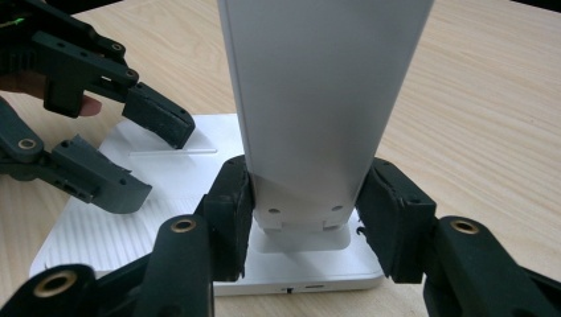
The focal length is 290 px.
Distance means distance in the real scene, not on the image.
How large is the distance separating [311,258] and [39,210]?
0.168 m

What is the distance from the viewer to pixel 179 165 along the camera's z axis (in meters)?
0.177

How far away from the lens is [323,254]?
0.123 m

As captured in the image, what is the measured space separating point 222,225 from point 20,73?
0.164 m

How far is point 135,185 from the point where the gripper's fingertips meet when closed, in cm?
7.6

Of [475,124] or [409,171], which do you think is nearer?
[409,171]

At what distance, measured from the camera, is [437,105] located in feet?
0.751

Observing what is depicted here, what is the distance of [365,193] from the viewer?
0.089 meters

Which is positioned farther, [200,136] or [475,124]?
[475,124]

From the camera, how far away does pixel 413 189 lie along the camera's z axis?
0.251 feet

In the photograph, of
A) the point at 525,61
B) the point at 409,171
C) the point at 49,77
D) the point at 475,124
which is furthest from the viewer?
the point at 525,61

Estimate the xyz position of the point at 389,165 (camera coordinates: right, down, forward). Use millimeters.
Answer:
(34, 2, 90)

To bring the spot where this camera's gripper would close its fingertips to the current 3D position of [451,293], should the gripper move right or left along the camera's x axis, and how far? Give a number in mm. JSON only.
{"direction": "right", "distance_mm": 29}

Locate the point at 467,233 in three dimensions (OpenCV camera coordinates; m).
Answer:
(0.042, 0.017, 0.064)

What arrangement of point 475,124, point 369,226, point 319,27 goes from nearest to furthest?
point 319,27, point 369,226, point 475,124

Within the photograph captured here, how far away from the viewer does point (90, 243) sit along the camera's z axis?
5.65 inches

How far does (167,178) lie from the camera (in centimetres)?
17.0

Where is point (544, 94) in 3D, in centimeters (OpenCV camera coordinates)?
(21.7, -5.2, 23.4)

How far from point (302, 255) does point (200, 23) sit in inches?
12.35

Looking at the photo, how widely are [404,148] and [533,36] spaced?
0.239 metres

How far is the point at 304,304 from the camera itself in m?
0.135

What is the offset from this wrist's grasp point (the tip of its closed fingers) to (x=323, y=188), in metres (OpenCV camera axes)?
(0.004, 0.002, -0.030)

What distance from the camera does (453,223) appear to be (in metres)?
0.067

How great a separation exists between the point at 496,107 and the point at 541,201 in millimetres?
88

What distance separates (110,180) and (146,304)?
9.3 centimetres

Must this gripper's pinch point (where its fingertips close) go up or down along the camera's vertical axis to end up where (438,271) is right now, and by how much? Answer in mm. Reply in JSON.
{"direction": "down", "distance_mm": 20}

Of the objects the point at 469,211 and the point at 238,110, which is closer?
the point at 238,110
